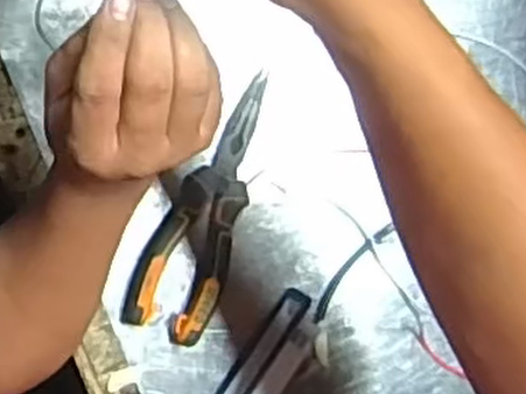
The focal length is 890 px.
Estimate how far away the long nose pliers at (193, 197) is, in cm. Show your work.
Opposite edges: (267, 80), (169, 328)
Real span parallel to the image plane: about 19.2 cm
Span in pixels = sqrt((267 - 169)^2 + (328 - 80)^2) = 267 px
Depth = focal length * real span / span in pixels = 890 * 19.2 / 267 = 64.0 cm
